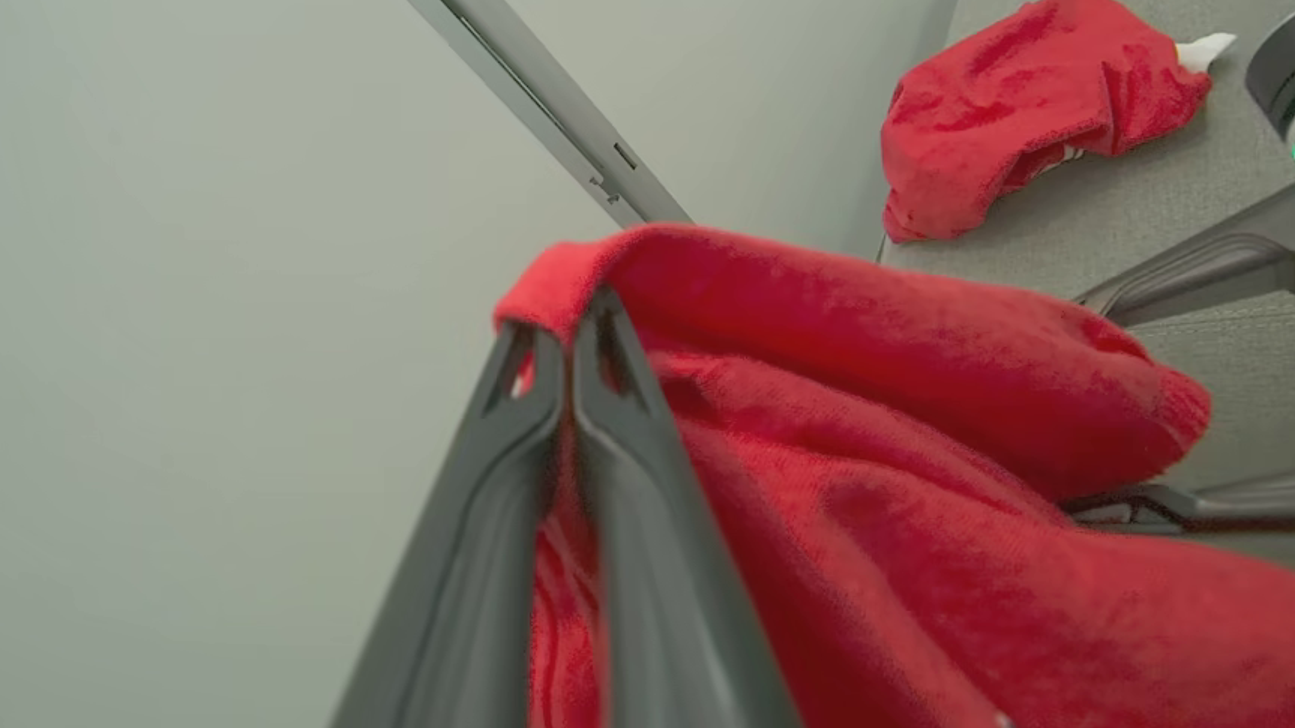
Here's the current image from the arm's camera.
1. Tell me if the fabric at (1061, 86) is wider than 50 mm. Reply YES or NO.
YES
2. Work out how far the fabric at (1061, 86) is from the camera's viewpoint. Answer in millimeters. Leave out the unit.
437
